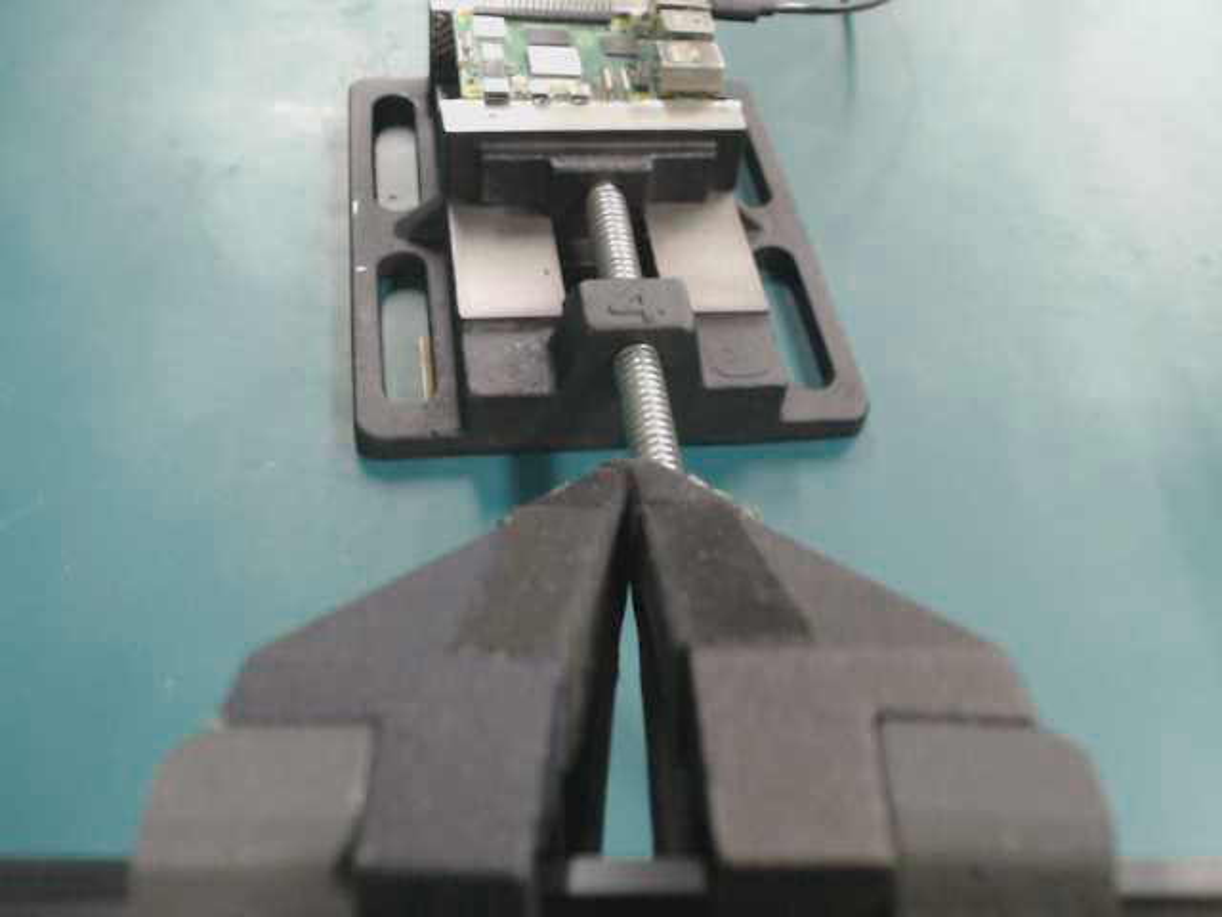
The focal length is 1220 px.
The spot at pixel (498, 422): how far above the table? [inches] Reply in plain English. Relative to the table, the height of the spot at pixel (498, 422) is 0.6 inches.
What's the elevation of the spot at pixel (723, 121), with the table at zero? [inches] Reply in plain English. Relative to the table, the height of the spot at pixel (723, 121) is 2.3 inches.
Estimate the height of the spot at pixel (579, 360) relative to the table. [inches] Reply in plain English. Relative to the table, the height of the spot at pixel (579, 360) is 1.6 inches.
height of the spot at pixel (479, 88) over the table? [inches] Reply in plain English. Relative to the table, the height of the spot at pixel (479, 88) is 2.3 inches.
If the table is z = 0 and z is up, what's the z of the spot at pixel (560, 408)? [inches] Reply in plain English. Measured up from the table, the spot at pixel (560, 408) is at 0.8 inches.
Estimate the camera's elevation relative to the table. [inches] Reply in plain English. The lens's height over the table is 11.5 inches.
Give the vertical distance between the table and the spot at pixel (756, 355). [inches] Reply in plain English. Relative to the table, the height of the spot at pixel (756, 355) is 1.1 inches.
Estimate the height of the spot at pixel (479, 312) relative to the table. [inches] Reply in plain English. Measured up from the table, the spot at pixel (479, 312) is at 1.2 inches.
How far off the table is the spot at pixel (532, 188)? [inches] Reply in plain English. Relative to the table, the height of the spot at pixel (532, 188) is 1.5 inches.
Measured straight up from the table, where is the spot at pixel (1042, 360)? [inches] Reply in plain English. Measured up from the table, the spot at pixel (1042, 360) is at 0.0 inches.
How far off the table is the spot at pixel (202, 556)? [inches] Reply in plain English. Relative to the table, the height of the spot at pixel (202, 556) is 0.0 inches.
